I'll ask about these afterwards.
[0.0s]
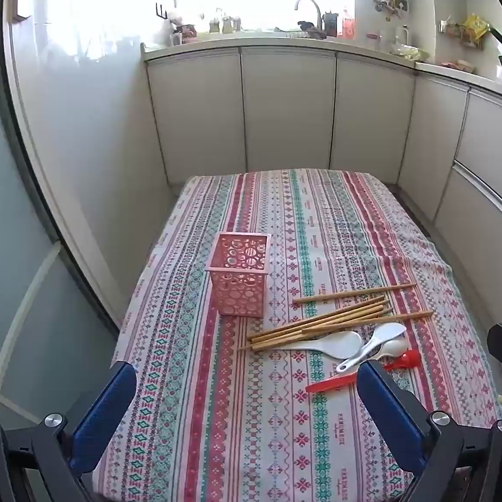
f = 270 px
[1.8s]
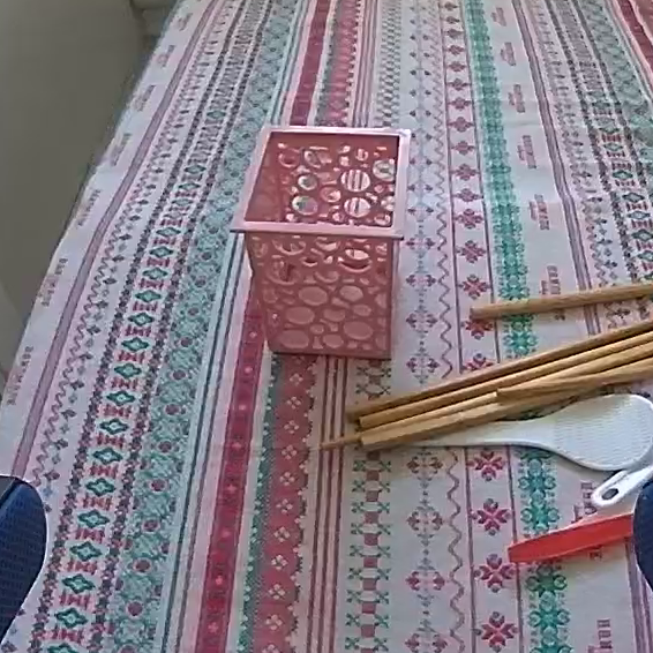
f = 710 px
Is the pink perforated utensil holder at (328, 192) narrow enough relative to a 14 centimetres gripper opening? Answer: Yes.
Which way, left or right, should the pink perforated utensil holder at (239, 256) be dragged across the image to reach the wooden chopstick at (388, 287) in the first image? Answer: Right.
